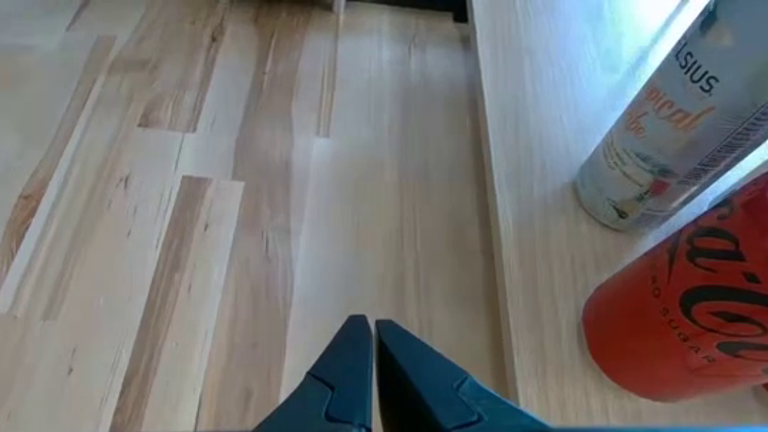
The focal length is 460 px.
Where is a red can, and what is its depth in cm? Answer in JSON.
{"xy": [686, 313], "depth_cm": 17.3}
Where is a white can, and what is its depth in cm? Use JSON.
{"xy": [704, 112], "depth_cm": 19.4}
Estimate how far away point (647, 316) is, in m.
0.190
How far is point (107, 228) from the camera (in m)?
0.302
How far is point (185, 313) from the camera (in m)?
0.278
